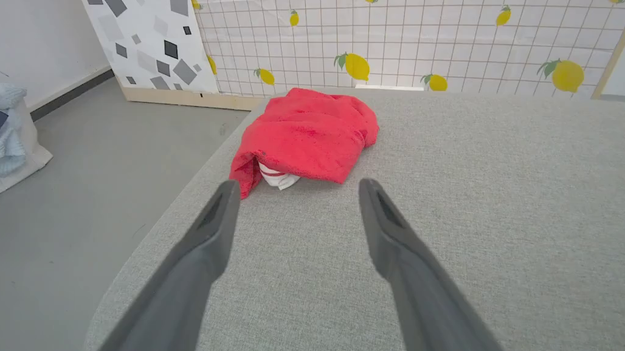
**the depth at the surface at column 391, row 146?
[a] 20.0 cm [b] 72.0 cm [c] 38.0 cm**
[c] 38.0 cm

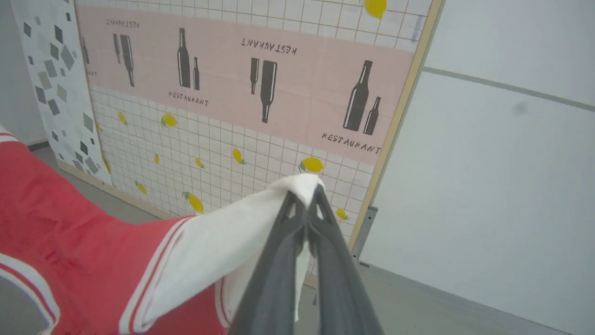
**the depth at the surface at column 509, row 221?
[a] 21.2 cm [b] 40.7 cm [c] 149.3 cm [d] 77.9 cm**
[d] 77.9 cm

